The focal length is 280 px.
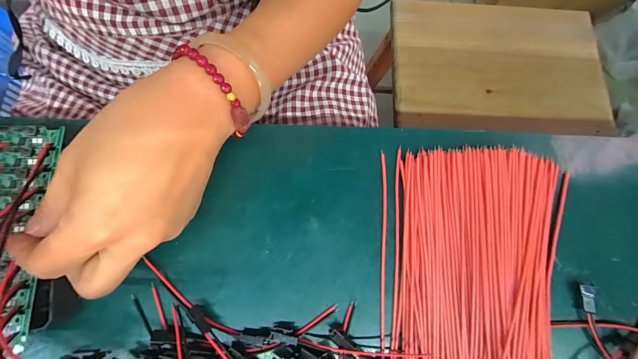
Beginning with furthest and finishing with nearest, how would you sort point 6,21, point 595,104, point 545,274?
1. point 6,21
2. point 595,104
3. point 545,274

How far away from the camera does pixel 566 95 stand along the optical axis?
18.07 inches

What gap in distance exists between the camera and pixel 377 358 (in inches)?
7.20

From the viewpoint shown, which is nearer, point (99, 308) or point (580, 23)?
point (99, 308)

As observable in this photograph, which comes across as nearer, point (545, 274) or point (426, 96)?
point (545, 274)

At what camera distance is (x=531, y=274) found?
0.178 metres

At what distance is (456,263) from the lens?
187 millimetres

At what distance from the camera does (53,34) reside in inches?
12.23

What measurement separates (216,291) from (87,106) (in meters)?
0.275

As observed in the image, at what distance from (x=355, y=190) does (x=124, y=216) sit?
0.136m

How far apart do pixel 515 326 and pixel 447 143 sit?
123 mm

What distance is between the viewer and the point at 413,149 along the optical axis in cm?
20.5

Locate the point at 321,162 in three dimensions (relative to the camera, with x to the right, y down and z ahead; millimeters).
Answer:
(2, -12, 207)

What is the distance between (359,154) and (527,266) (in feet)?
0.426

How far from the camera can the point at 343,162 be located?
0.207 m

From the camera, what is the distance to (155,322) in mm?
185

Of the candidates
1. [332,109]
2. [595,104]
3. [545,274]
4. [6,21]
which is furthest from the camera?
[6,21]

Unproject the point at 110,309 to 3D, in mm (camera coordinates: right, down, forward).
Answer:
(-140, 87, 188)

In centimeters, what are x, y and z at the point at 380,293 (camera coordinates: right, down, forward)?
(4.1, 7.7, 19.0)

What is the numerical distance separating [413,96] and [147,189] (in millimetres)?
423

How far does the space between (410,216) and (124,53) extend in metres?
0.311

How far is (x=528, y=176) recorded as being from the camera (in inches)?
7.71
